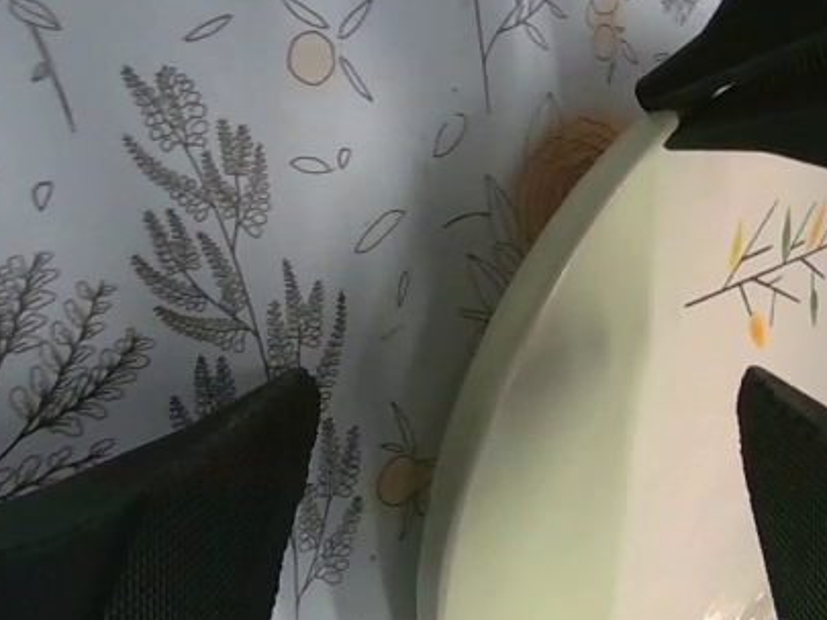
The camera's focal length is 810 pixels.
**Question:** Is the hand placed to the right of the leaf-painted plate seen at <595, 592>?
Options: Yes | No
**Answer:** No

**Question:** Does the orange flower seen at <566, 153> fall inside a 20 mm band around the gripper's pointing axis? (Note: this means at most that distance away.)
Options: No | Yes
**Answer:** Yes

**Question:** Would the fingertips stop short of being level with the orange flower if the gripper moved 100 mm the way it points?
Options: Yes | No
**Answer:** No

